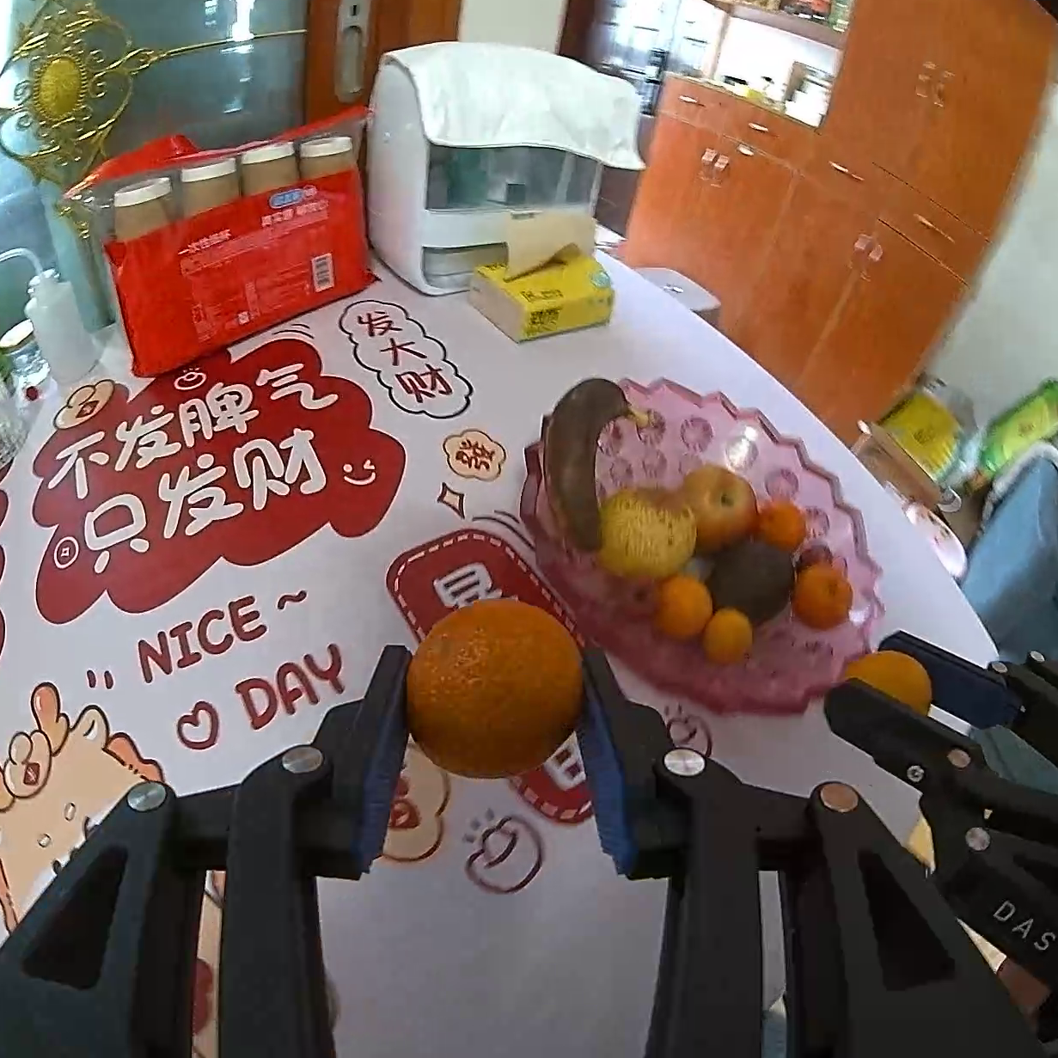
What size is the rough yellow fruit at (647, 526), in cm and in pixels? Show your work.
Actual size ~ 5.6 cm
Edge pixels: (644, 578), (650, 490)
Size in pixels = sqrt((650 - 644)**2 + (578 - 490)**2) = 88 px
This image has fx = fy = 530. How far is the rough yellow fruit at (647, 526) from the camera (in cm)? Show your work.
Depth = focal length * actual size / size in pixels = 530 * 5.6 / 88 = 33.7 cm
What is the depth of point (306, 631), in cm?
31.8
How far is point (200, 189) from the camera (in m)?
0.361
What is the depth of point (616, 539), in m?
0.323
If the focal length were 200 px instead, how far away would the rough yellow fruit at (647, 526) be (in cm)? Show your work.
Depth = focal length * actual size / size in pixels = 200 * 5.6 / 88 = 12.7 cm
